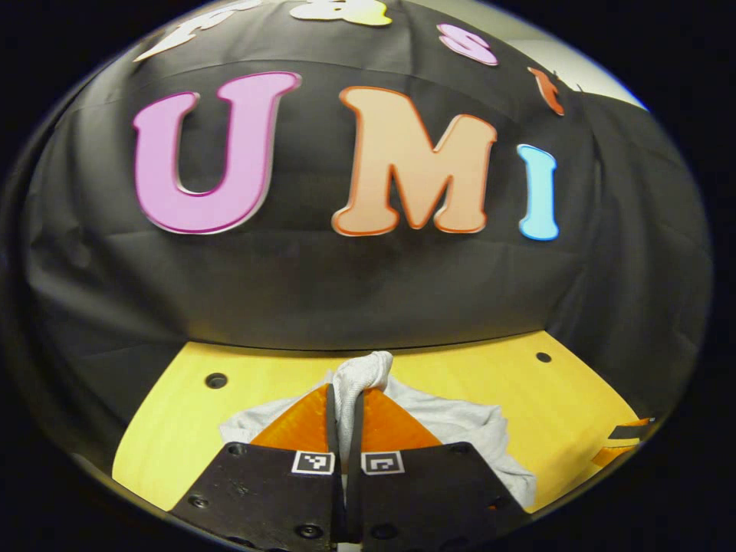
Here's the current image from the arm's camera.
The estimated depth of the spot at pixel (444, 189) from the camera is thirty-nine centimetres.
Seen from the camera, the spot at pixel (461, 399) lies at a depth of forty centimetres.
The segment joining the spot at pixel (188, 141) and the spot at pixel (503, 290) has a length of seventy-one centimetres.
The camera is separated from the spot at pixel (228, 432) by twenty-five centimetres.
